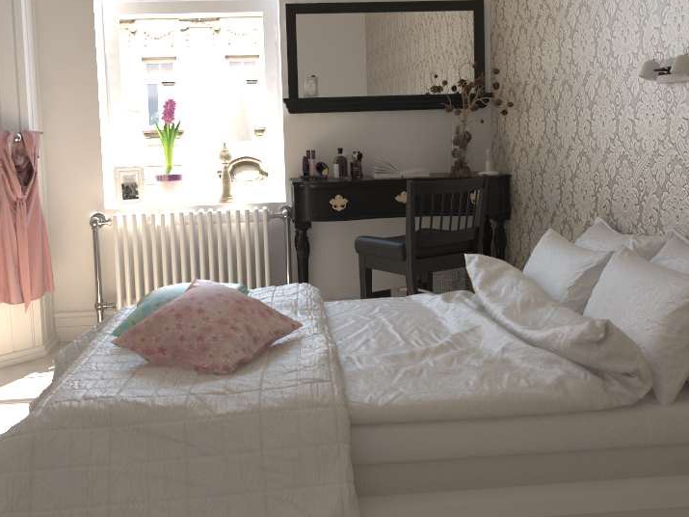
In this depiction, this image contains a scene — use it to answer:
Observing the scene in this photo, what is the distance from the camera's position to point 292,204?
4.40 m

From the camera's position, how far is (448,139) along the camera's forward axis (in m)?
4.57

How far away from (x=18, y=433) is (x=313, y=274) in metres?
2.83

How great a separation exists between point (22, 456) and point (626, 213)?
6.93ft

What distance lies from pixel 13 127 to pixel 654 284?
3.07 meters

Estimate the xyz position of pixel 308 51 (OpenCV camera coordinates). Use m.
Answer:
(-0.19, -1.09, 4.41)

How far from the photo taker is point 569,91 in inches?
135

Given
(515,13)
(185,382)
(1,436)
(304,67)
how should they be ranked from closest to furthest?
(1,436) < (185,382) < (515,13) < (304,67)

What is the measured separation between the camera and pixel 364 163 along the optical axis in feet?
14.9

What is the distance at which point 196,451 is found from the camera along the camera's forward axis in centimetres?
183

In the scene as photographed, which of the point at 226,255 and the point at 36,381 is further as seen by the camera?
the point at 226,255

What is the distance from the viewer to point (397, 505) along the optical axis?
1.88 m

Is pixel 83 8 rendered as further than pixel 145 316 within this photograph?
Yes

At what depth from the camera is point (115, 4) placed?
4505 mm

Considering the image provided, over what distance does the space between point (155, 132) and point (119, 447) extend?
3063 mm

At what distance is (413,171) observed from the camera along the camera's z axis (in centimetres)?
431

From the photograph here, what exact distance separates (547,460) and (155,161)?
10.6ft

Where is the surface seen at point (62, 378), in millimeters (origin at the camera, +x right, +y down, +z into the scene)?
(-700, 296, 2120)

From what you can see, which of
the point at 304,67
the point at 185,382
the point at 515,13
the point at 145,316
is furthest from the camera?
the point at 304,67

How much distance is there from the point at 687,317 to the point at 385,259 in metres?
1.85

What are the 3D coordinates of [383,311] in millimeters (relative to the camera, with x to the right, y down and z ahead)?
(127, 173, 2840)

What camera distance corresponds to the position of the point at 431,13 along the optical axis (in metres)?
4.45

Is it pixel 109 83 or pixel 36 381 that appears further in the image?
pixel 109 83
